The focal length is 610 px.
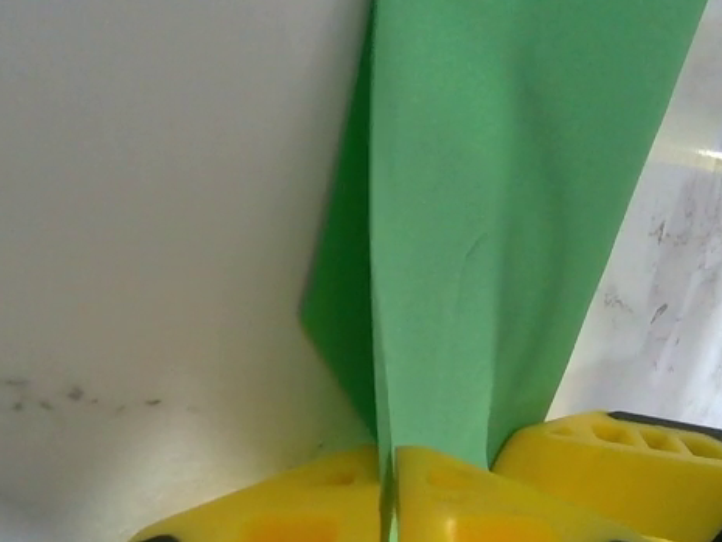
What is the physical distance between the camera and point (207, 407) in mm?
75

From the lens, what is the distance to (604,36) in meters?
0.118

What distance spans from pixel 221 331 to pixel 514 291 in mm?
70

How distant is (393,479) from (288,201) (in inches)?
1.71

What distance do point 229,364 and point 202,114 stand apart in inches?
1.19

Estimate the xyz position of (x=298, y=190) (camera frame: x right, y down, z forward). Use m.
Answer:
(-0.007, -0.010, 0.074)

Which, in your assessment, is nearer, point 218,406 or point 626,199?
point 218,406

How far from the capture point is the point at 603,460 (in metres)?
0.141

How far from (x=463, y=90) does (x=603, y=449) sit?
0.095 m

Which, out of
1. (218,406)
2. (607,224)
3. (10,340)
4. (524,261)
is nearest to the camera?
(10,340)

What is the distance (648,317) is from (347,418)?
5.91 inches

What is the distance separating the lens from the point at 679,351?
0.853ft

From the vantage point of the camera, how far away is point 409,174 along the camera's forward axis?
89mm

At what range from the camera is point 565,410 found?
17.4cm

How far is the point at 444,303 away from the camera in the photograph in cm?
10.6

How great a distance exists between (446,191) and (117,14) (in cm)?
5.6

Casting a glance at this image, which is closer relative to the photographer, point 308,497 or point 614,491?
point 308,497

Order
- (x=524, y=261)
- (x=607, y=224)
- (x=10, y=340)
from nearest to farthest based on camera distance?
(x=10, y=340) < (x=524, y=261) < (x=607, y=224)

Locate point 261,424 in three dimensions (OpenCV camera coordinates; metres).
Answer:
(-0.013, 0.021, 0.083)

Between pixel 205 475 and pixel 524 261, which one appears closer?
pixel 205 475

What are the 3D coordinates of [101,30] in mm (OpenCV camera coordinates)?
(-22, -21, 53)

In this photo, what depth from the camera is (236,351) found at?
7.6cm

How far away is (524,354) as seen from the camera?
0.136 meters
